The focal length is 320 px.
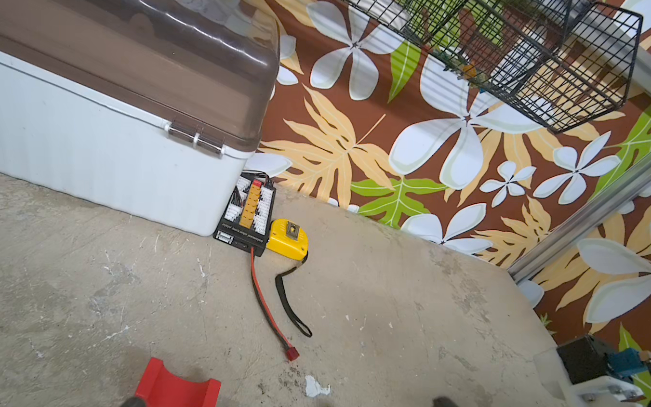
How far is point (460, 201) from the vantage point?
69.8 centimetres

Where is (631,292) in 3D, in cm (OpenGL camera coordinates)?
(55.9, -15.9, -65.8)

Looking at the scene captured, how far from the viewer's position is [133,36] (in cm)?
25.6

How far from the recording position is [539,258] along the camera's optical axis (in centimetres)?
79.8

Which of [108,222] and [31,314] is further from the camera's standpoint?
[108,222]

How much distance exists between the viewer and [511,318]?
639 mm

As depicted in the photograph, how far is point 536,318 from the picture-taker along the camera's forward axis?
0.691 metres

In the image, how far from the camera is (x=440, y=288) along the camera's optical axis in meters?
0.590

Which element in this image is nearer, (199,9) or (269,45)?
(199,9)

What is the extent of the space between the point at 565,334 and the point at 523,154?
1.227 feet

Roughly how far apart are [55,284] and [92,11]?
216 millimetres

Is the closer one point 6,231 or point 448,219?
point 6,231

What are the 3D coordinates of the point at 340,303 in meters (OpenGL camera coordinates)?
(0.019, -0.127, -0.432)

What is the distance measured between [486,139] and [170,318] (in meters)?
0.581

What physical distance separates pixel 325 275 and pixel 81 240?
300 millimetres

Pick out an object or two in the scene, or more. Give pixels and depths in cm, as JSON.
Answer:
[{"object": "arch block", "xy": [179, 399], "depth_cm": 23.8}]

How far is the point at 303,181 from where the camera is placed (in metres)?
0.616

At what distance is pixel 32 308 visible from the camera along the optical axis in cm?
23.8
